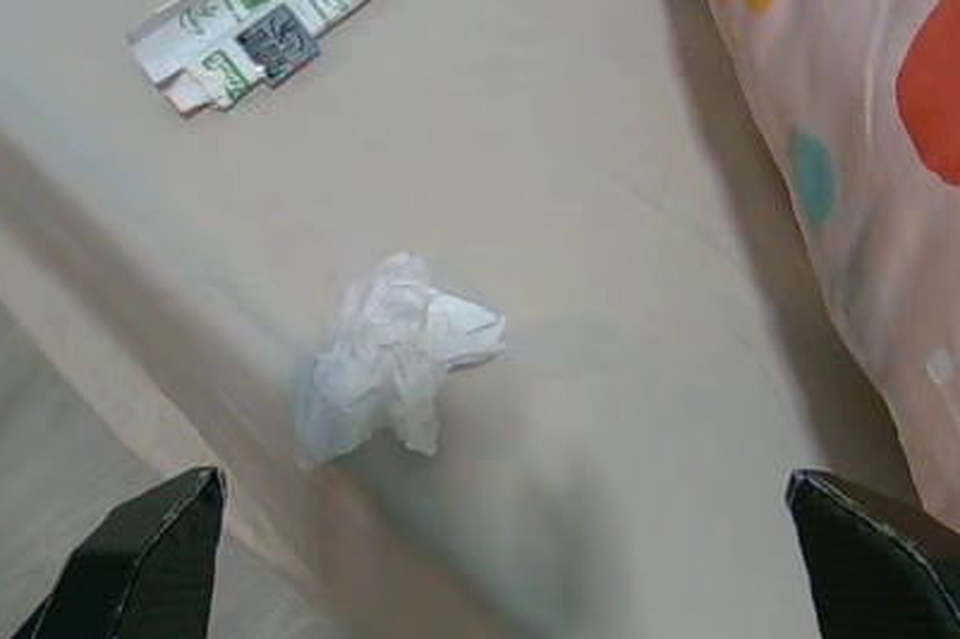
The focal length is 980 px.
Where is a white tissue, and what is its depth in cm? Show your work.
Location: (405, 333)
Endpoints: (334, 455), (443, 292)
Apparent size = sqrt((443 - 334)^2 + (455 - 292)^2) = 196 px
Actual size: about 6.2 cm
Depth = focal length * actual size / apparent size = 980 * 6.2 / 196 = 31.0 cm
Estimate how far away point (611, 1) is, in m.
0.376
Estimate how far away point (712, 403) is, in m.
0.322
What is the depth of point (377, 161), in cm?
36.0
